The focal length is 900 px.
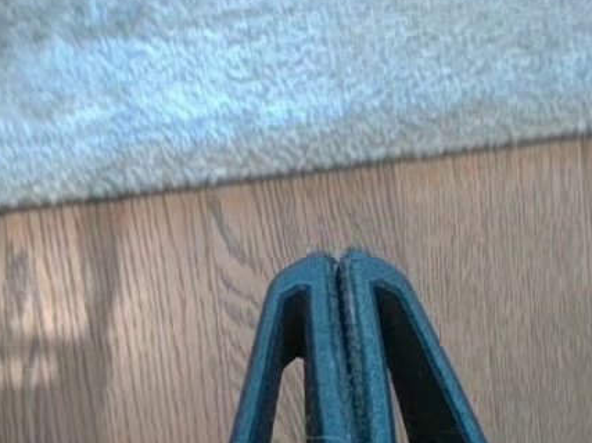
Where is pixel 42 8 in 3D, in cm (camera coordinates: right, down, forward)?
(-17.0, -14.0, 61.2)

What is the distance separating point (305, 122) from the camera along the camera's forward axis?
1.975 feet

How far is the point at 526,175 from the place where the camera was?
60.1 centimetres

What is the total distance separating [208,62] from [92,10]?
0.09 m

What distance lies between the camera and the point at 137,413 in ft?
1.93

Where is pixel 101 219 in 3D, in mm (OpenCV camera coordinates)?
(-131, 0, 602)

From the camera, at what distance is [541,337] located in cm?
58.8

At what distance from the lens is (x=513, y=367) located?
58.6 cm

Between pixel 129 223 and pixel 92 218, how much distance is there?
0.03 m

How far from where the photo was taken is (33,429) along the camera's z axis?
58.8cm

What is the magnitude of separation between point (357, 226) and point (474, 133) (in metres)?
0.10

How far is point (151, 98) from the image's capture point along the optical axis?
0.60 meters

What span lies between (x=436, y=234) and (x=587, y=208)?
100 mm

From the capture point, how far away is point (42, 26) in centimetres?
61.1

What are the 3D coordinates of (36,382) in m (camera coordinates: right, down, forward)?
(-0.176, 0.110, 0.591)

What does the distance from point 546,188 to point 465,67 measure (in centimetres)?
9.6

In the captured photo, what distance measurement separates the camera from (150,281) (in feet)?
1.96

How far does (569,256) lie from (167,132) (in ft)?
0.91
